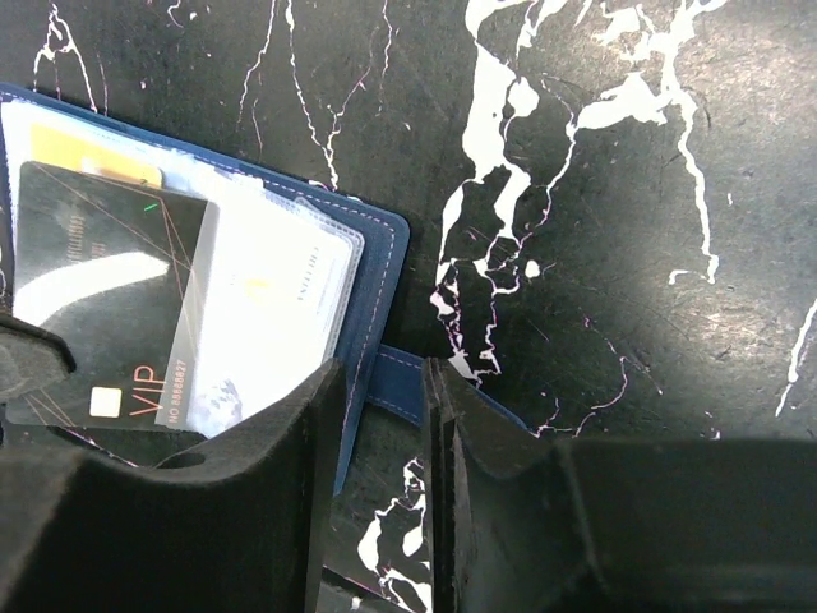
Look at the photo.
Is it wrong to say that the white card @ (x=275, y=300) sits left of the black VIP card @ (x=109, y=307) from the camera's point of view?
yes
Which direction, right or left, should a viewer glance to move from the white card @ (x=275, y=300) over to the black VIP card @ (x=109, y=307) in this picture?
left
